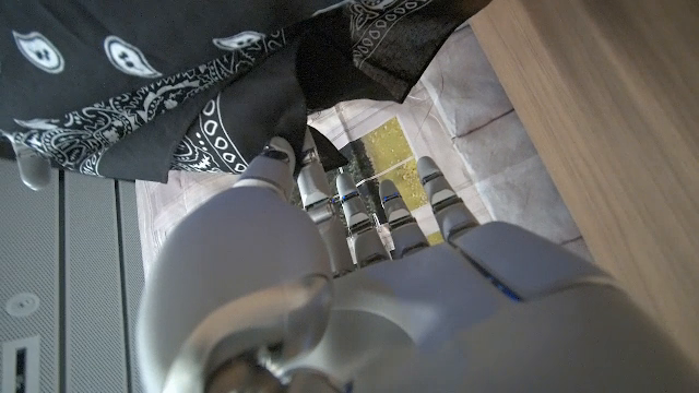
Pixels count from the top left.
camera depth of point column 429, row 142:
15.7 in.
point column 561, row 186 camera depth:
12.2 in.
point column 561, row 186 ↔ point column 519, row 191 distance:
1.8 in.
estimated depth of point column 519, row 191:
13.4 in.
